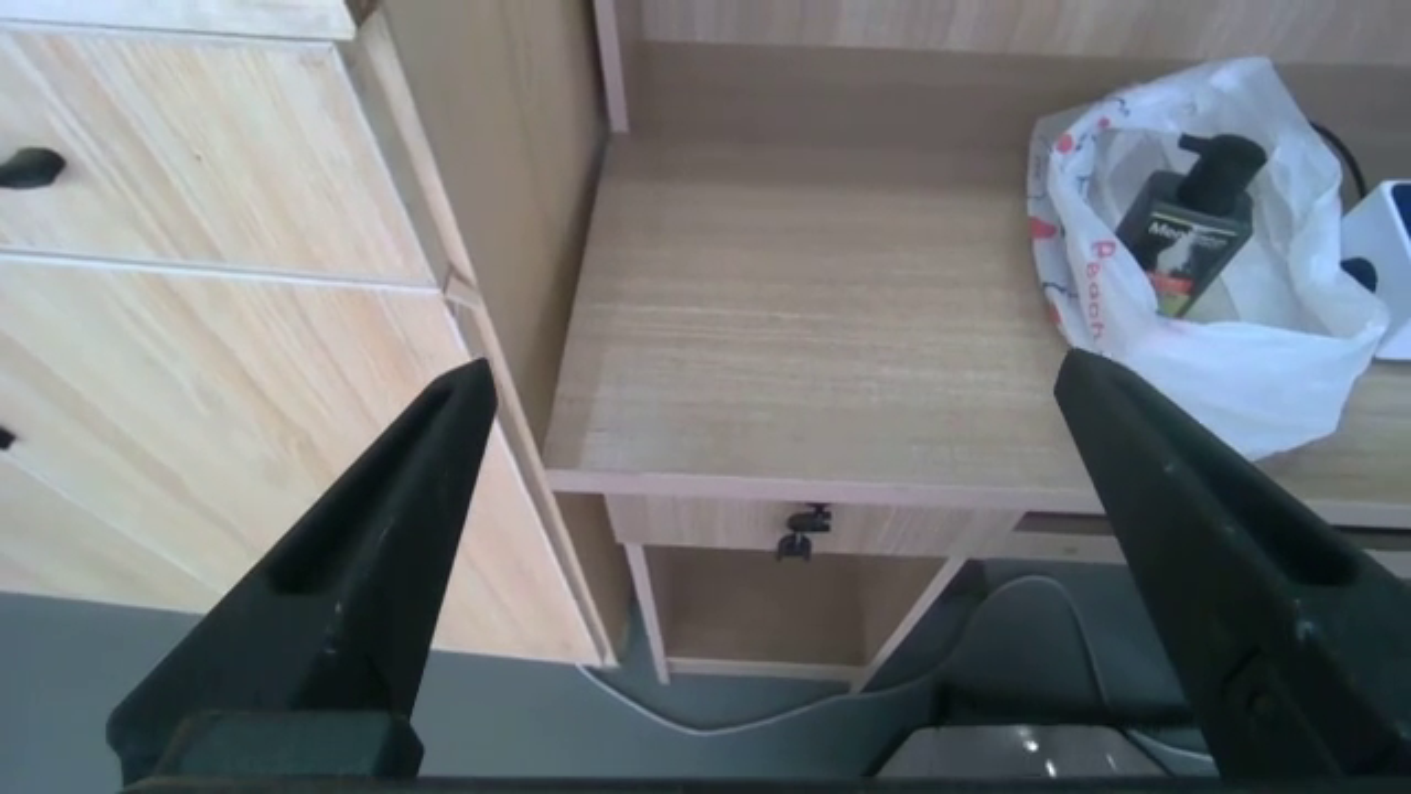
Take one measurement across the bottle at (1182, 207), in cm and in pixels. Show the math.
Real size ≈ 6.8 cm
Edges: (1149, 181), (1237, 251)
Apparent size = √((1237 − 1149)² + (251 − 181)²) = 112 px
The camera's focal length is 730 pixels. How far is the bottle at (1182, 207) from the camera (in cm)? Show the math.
Distance = focal length × real size ÷ apparent size = 730 × 6.8 ÷ 112 = 44.3 cm
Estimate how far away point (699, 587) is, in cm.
102.6
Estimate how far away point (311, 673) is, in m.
0.072
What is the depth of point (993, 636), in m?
1.105
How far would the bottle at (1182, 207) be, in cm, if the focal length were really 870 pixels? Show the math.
Distance = focal length × real size ÷ apparent size = 870 × 6.8 ÷ 112 = 52.8 cm
